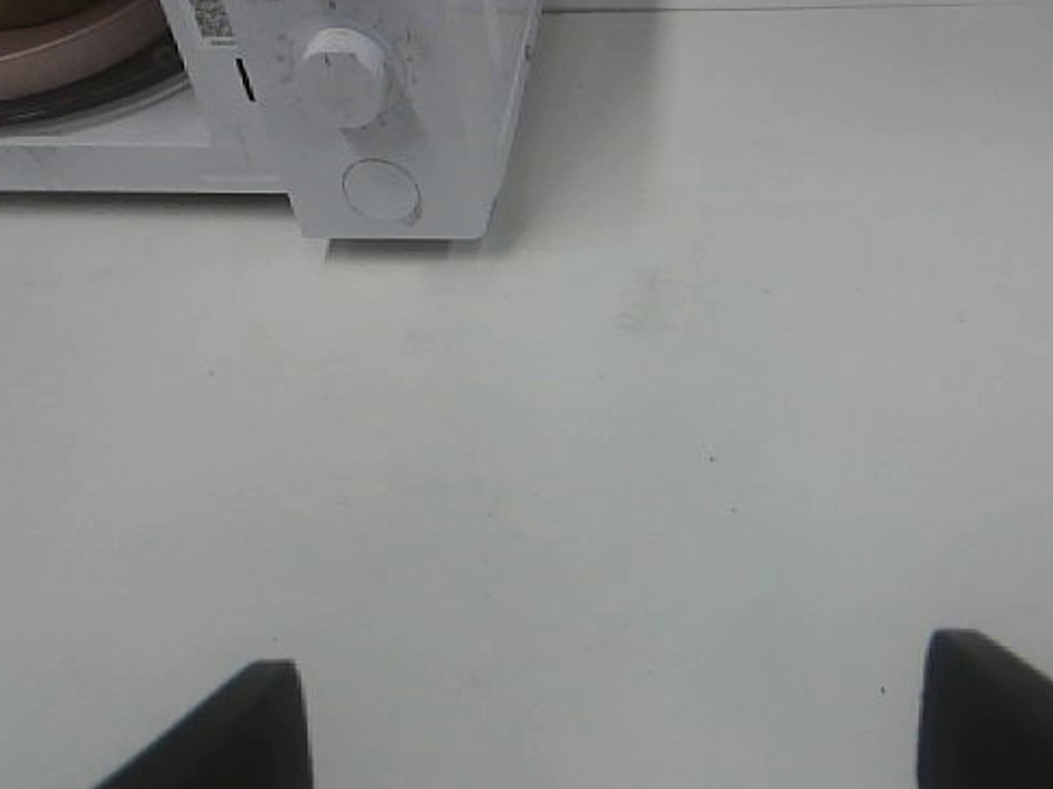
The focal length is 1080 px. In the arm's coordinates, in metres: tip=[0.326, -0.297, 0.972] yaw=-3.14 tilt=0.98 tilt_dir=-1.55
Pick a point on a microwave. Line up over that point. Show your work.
Microwave: at (352, 87)
Where the gripper would land: below the image
Error right in the image: about -0.100 m
Error up in the image: about 0.336 m
Image right, in the arm's axes = (cos(yaw), sin(yaw)) = (cos(-3.14), sin(-3.14)) = (-1.000, -0.002)
Image up, in the arm's axes = (-sin(yaw), cos(yaw)) = (0.002, -1.000)
Move = error right * image right + error up * image up = -0.100 * (-1.000, -0.002) + 0.336 * (0.002, -1.000) = (0.101, -0.336) m
Target = tip + move = (0.326, -0.297) + (0.101, -0.336) = (0.427, -0.633) m
Distance to move = sqrt(0.101^2 + (-0.336)^2) = 0.351 m
Lined up before the move (within 0.02 m)? 0.351 >= 0.02, so no
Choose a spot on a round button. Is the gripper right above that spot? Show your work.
Round button: at (382, 191)
Where the gripper would land: below the image
Error right in the image: about -0.100 m
Error up in the image: about 0.347 m
Image right, in the arm's axes = (cos(yaw), sin(yaw)) = (cos(-3.14), sin(-3.14)) = (-1.000, -0.002)
Image up, in the arm's axes = (-sin(yaw), cos(yaw)) = (0.002, -1.000)
Move = error right * image right + error up * image up = -0.100 * (-1.000, -0.002) + 0.347 * (0.002, -1.000) = (0.101, -0.347) m
Target = tip + move = (0.326, -0.297) + (0.101, -0.347) = (0.427, -0.644) m
Distance to move = sqrt(0.101^2 + (-0.347)^2) = 0.361 m
Lined up (within 0.02 m)? 0.361 >= 0.02, so no
